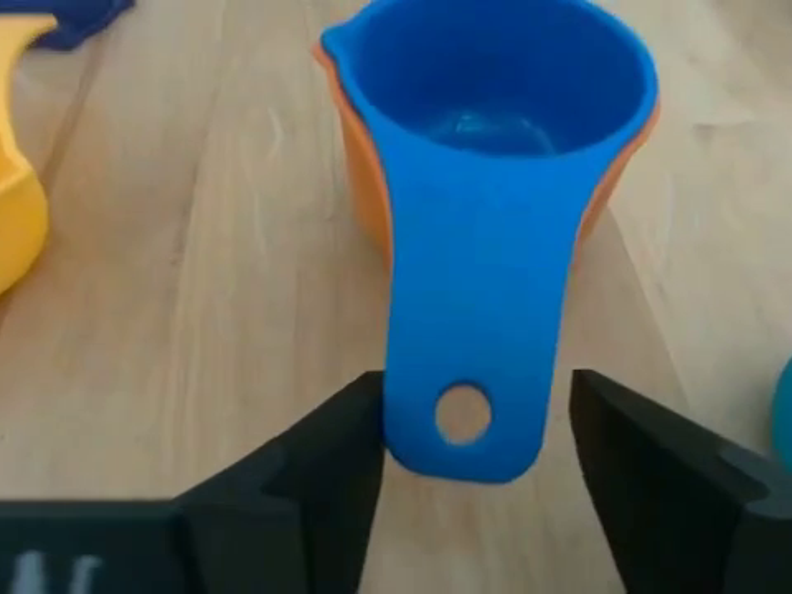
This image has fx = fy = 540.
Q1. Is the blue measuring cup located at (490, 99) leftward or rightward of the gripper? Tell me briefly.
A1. The answer is right.

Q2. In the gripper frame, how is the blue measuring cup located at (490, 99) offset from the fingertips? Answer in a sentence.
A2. You'd move 1.0 cm to the right, 5.6 cm up and 8.7 cm forward.

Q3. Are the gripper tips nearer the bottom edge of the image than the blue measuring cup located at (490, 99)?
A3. Yes.

